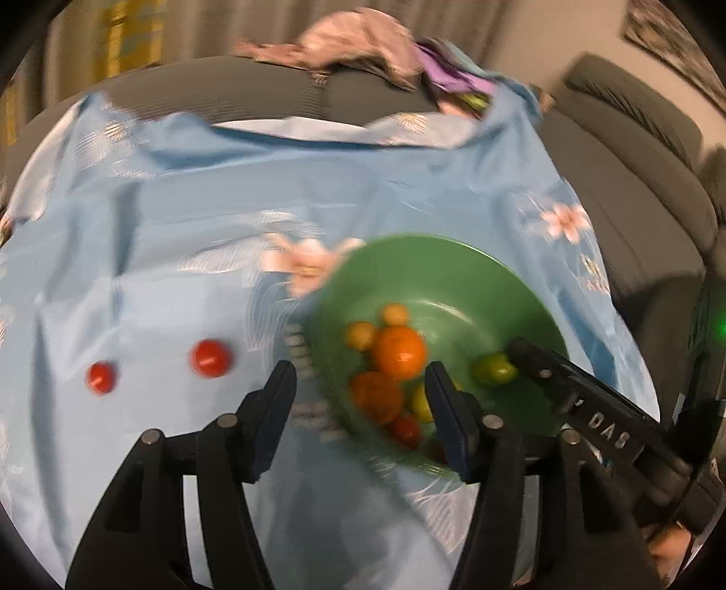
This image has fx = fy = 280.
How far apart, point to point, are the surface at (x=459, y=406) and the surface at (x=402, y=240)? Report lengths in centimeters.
approximately 17.3 centimeters
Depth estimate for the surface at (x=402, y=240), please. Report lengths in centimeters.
approximately 23.3 centimeters
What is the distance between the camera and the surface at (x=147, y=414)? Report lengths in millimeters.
approximately 155 millimeters
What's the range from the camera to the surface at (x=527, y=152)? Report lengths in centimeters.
approximately 52.3 centimeters
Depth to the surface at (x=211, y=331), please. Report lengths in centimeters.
approximately 21.7 centimeters
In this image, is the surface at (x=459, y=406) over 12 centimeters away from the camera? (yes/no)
no
